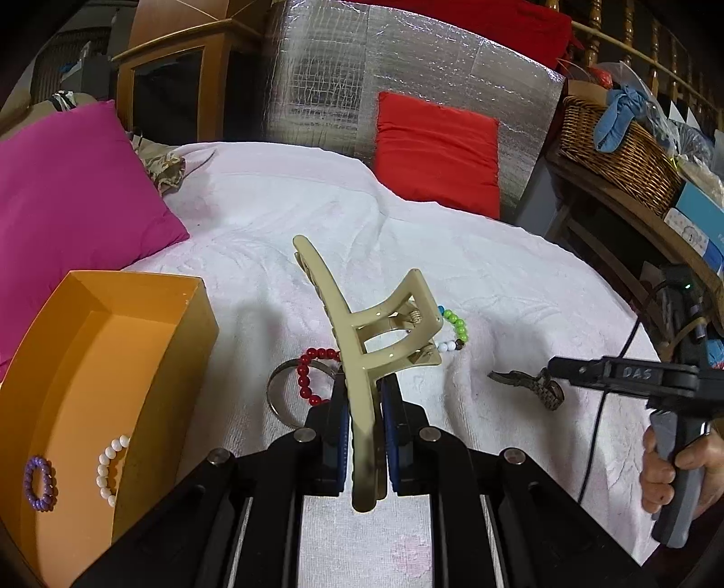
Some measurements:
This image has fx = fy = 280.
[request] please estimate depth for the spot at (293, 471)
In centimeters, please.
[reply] 6.5 centimeters
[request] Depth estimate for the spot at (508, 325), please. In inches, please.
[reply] 11.8 inches
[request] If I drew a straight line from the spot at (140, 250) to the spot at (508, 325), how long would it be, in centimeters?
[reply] 49.2 centimeters
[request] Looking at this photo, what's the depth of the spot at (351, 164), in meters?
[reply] 0.522 meters
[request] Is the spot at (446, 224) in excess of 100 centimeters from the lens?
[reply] nope
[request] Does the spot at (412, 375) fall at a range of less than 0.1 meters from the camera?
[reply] nope
